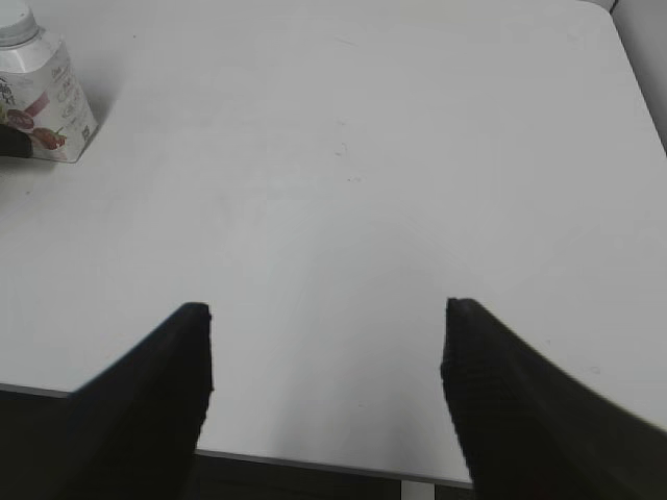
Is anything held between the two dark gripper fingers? No, nothing is held.
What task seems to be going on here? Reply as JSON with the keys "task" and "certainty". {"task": "unclear, possibly reaching for or moving away from a carton on a table", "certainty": "low"}
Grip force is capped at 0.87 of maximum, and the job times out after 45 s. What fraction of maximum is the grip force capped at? The grip force is capped at 0.87 of maximum.
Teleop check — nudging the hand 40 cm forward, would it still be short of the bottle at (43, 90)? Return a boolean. False
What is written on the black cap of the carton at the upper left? The cap is white, not black.
